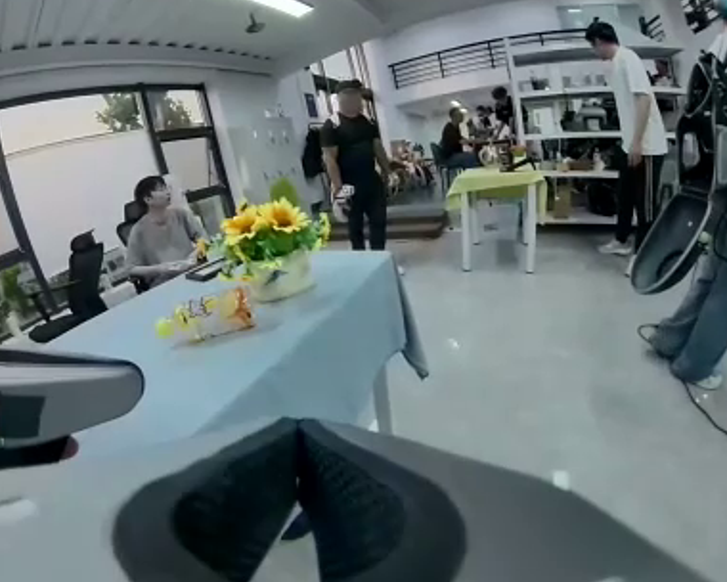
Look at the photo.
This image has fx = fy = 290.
| point 358,123 depth value | 2.05 meters |
| point 148,324 vs point 176,138 closest | point 148,324 |
| depth to point 454,203 | 2.19 meters |
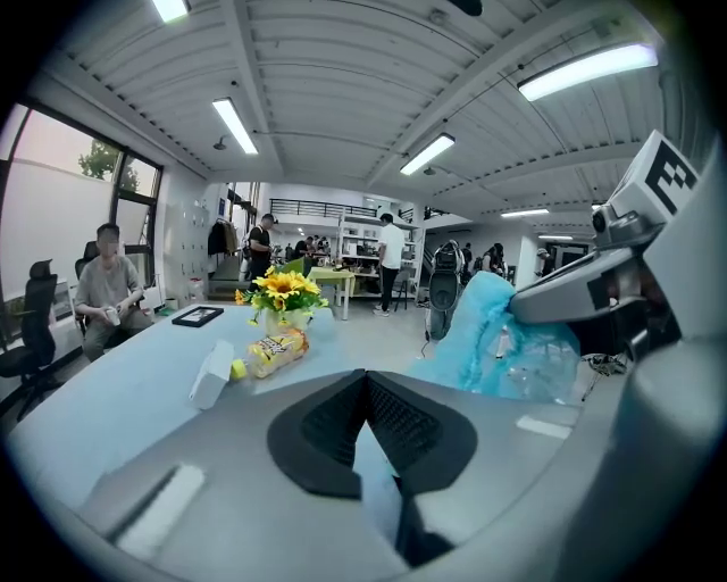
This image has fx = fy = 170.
| point 302,192 depth value | 4.94 meters |
| point 469,155 vs point 351,232 closest | point 469,155 |
| depth to point 494,191 | 3.04 meters |
